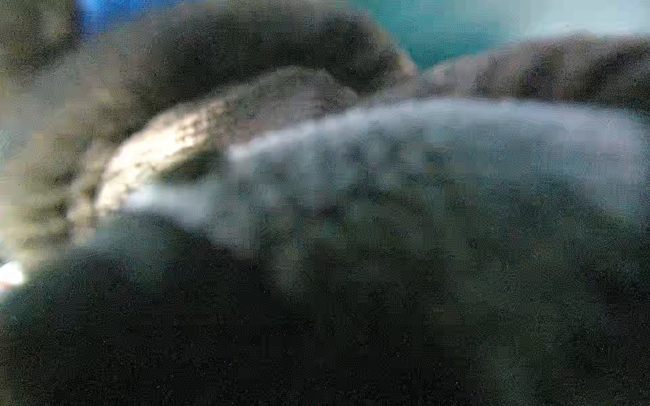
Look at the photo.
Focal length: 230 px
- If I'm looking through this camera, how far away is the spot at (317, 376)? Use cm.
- 4.3 cm
